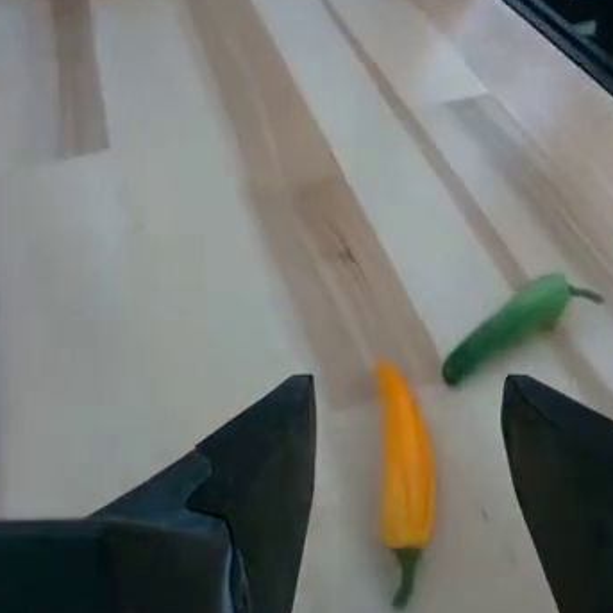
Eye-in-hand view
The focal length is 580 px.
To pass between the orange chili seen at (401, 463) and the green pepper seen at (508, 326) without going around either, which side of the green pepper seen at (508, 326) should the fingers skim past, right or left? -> left
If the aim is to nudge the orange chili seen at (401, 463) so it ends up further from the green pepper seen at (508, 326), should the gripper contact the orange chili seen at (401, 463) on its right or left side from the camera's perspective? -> right
